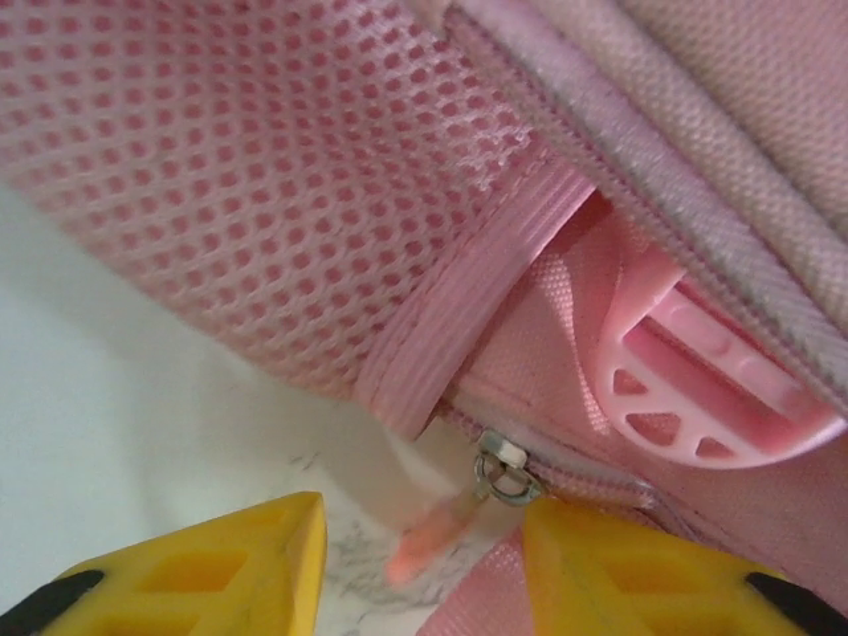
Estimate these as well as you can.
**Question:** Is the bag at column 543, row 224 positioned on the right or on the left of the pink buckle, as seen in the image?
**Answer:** left

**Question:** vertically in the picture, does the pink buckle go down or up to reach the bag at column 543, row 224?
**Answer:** up

